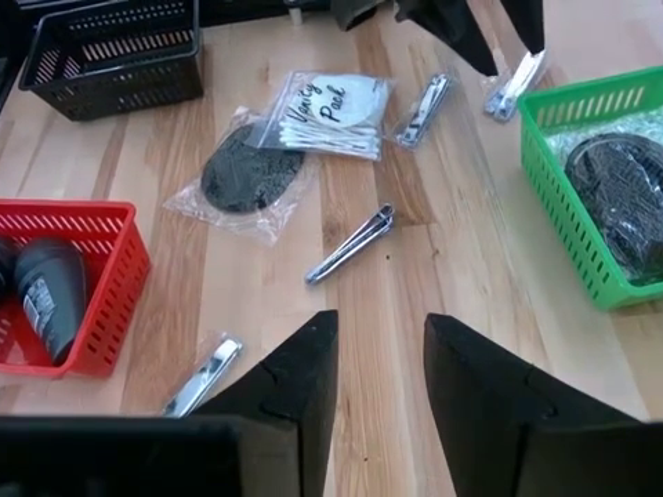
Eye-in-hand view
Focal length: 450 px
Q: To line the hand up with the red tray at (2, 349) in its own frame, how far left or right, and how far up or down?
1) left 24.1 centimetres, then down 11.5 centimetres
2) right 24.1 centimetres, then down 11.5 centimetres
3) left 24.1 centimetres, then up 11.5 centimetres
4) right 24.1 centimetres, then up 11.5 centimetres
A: 1
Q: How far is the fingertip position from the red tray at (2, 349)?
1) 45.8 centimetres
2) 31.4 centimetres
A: 2
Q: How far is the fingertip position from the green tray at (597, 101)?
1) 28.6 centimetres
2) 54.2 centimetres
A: 1
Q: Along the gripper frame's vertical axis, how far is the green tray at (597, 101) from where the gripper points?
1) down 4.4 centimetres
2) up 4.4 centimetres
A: 2
